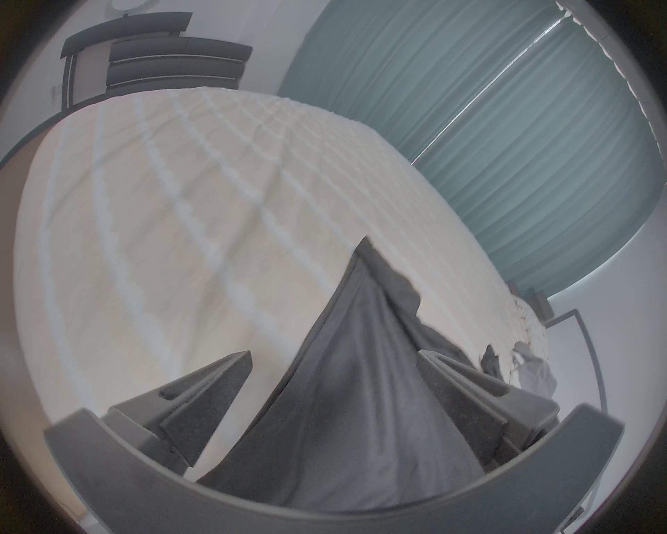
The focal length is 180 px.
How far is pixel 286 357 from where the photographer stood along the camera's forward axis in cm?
13.4

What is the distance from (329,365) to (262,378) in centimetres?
5.7

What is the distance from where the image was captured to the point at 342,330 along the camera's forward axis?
167 mm

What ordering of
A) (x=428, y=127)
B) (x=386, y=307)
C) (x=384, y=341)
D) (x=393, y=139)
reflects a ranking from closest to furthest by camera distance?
(x=384, y=341) → (x=386, y=307) → (x=428, y=127) → (x=393, y=139)

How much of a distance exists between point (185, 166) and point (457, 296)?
0.534m

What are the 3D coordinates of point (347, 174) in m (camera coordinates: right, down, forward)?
(0.033, -0.200, 0.361)

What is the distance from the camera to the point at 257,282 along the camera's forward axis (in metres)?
0.151

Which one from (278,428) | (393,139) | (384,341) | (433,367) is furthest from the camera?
(393,139)

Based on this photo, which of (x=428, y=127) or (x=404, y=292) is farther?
(x=428, y=127)

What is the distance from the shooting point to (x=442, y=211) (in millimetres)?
701

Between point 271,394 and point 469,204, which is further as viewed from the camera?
point 469,204

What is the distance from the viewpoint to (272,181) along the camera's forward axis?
22.4 cm

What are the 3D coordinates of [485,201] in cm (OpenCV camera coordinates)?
(116.6, -50.3, 106.6)

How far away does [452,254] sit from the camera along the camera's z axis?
1.552ft

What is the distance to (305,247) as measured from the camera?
0.200 metres

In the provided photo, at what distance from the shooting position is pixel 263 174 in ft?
0.729

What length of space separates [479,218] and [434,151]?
2.043 feet

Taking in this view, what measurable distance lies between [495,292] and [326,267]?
2.817 ft

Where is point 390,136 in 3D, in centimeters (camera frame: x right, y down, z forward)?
(46.9, -105.0, 122.0)

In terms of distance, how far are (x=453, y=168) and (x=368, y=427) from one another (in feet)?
5.172

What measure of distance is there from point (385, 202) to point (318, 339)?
33.5cm

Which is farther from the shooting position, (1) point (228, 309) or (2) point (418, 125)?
(2) point (418, 125)

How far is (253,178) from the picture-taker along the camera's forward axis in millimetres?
209
